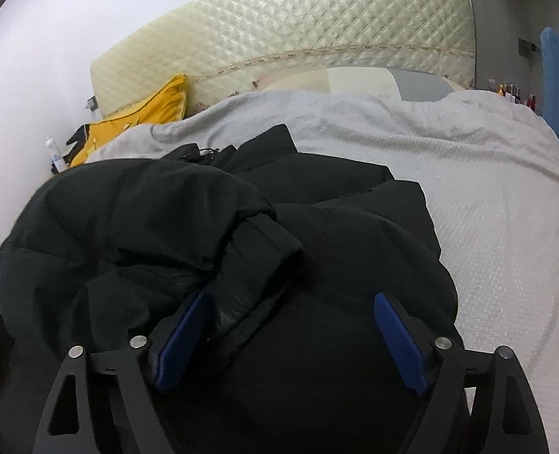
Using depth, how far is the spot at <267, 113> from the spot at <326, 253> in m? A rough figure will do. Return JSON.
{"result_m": 0.36}

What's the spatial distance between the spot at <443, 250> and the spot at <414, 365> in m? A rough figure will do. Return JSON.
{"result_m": 0.17}

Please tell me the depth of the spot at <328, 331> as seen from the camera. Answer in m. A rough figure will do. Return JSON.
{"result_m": 0.11}

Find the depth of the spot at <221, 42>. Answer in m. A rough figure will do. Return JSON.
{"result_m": 0.70}

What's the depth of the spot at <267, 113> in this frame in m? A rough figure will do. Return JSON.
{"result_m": 0.41}

